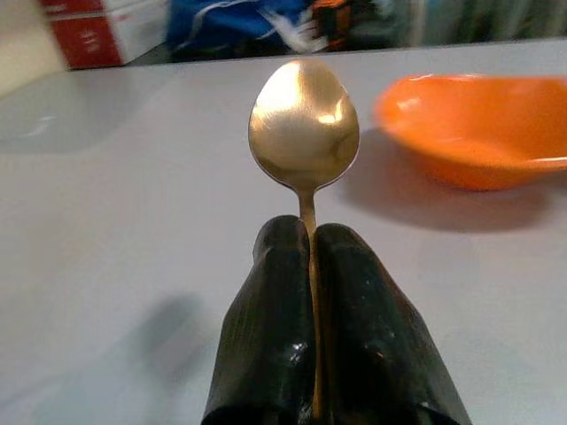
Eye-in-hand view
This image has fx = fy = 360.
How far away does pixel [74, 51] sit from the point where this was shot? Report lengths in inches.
31.2 inches
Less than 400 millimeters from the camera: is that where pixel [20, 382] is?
Yes
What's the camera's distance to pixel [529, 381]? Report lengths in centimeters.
16.1 centimeters
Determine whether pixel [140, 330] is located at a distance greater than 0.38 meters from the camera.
No
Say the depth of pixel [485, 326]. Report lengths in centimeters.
18.5 centimeters
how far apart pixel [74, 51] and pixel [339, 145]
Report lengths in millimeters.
888 millimeters
